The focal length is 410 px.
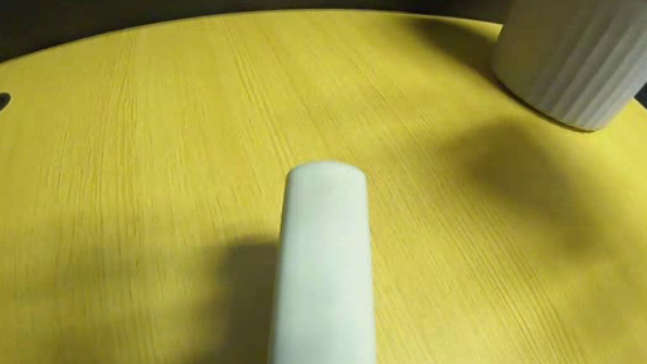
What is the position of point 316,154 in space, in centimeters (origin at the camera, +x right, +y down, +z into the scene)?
(-0.5, -2.4, 30.0)

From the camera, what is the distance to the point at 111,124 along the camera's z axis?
30.7 centimetres

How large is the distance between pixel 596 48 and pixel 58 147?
1.608ft

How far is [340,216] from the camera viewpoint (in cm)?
14.4

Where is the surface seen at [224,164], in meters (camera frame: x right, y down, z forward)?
(-0.070, -0.016, 0.283)

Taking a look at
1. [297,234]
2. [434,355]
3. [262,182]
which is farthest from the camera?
[262,182]

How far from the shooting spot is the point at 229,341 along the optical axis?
194 millimetres

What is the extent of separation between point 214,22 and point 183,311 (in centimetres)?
40.2

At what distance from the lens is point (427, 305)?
222 mm

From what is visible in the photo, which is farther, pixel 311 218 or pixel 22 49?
pixel 22 49

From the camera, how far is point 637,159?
387 mm

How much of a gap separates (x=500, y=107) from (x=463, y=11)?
253mm

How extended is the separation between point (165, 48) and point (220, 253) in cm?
29.9

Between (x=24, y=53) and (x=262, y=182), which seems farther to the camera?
(x=24, y=53)

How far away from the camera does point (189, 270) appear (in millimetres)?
222

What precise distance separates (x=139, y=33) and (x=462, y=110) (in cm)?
38.1

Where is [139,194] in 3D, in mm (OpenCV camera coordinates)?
(-126, 5, 257)

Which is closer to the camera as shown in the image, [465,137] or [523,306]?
[523,306]

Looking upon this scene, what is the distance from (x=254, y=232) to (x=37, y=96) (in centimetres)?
30.7

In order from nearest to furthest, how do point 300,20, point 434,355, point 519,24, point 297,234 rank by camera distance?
point 297,234, point 434,355, point 519,24, point 300,20

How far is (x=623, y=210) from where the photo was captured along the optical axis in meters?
0.314

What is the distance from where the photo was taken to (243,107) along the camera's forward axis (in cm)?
33.2

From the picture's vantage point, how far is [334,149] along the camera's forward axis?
0.306 m
